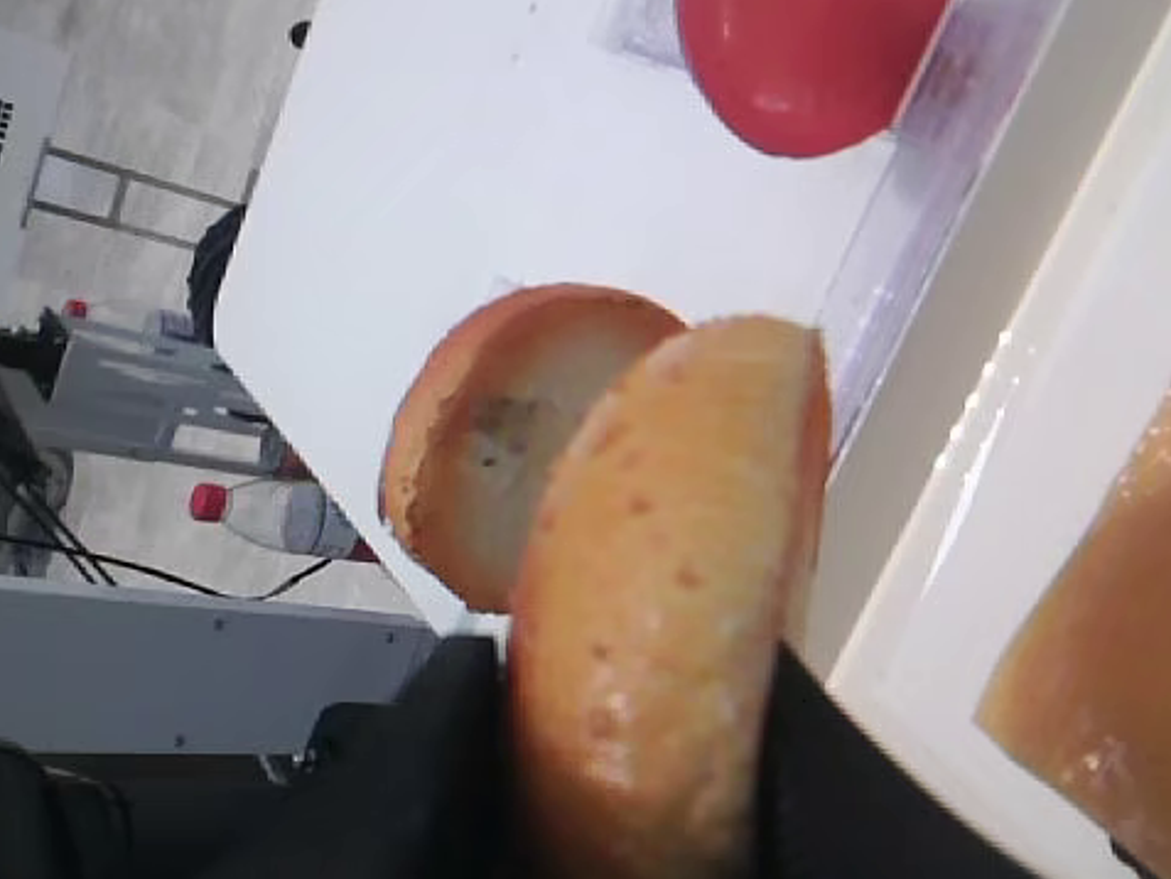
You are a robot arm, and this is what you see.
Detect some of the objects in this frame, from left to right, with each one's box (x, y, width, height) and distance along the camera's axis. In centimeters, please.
plastic bottle: [64, 297, 132, 44], 128.5 cm
plastic bottle: [189, 479, 187, 83], 106.1 cm

